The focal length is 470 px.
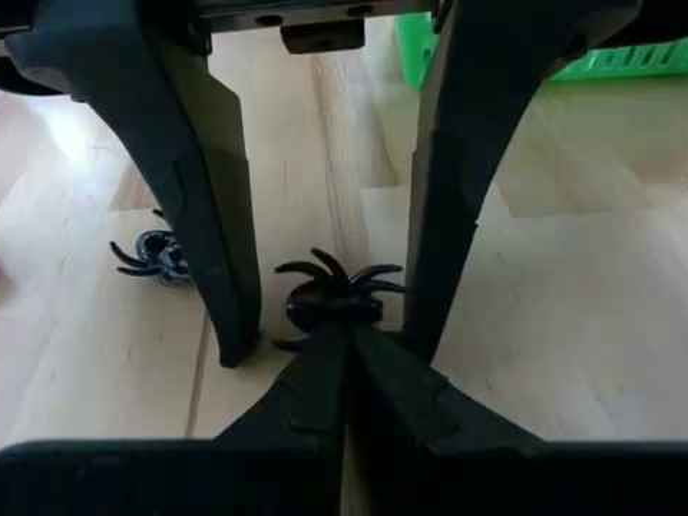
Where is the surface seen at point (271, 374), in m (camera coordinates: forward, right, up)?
(0.108, -0.017, -0.028)

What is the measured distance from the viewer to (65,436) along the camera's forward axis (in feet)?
0.32

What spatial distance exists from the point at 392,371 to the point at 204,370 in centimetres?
5.2

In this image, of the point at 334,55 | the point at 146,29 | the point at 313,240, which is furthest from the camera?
the point at 334,55

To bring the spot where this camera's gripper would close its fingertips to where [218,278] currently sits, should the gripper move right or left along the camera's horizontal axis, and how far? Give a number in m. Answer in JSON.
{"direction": "left", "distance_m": 0.030}

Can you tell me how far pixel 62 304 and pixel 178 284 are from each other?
33 mm

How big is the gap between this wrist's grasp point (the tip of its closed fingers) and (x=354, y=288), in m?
0.02

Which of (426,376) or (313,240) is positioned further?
(313,240)

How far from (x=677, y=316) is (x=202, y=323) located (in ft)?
0.38

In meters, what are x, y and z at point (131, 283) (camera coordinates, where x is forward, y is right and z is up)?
(0.129, -0.061, -0.007)

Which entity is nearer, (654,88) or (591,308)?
(591,308)

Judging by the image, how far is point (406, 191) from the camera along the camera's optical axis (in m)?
0.15

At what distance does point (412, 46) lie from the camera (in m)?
0.18

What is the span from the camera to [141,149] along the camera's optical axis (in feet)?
0.30

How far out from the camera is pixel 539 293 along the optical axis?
0.12m

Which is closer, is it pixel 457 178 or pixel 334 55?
pixel 457 178

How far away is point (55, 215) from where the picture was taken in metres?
0.15

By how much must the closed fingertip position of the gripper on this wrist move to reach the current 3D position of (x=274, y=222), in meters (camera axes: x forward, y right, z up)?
(0.034, -0.023, 0.031)

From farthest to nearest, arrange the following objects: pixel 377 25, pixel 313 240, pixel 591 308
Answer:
pixel 377 25
pixel 313 240
pixel 591 308

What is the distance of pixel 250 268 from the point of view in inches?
4.61

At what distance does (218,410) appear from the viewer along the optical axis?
0.335 ft

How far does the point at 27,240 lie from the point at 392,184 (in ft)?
0.40

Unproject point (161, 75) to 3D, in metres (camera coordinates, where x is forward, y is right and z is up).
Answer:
(0.081, -0.033, 0.033)

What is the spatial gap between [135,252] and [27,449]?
112 mm

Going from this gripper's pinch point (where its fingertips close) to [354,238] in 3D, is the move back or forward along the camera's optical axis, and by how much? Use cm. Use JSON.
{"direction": "forward", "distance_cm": 2.8}

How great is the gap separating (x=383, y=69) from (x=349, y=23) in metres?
0.11

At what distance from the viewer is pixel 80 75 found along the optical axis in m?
0.08
